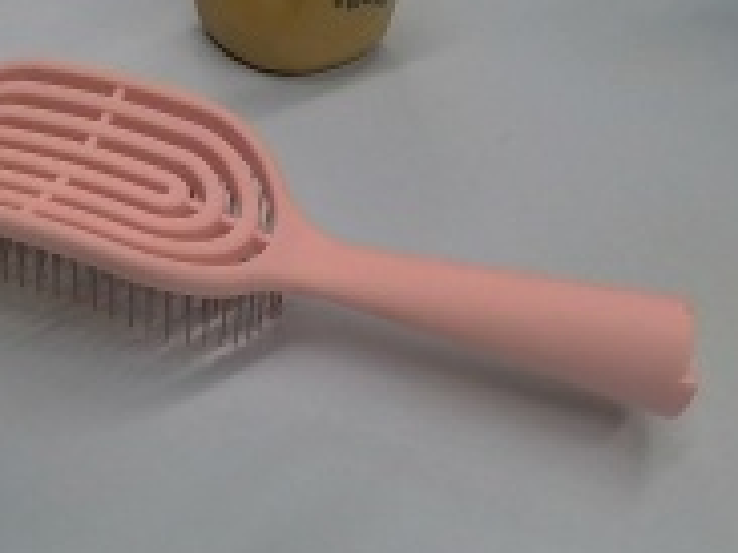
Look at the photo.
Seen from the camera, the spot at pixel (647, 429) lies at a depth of 24.2 cm.
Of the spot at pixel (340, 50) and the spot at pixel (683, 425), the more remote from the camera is the spot at pixel (340, 50).
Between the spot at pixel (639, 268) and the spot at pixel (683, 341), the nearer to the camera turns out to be the spot at pixel (683, 341).
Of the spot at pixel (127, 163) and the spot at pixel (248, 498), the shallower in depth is the spot at pixel (248, 498).
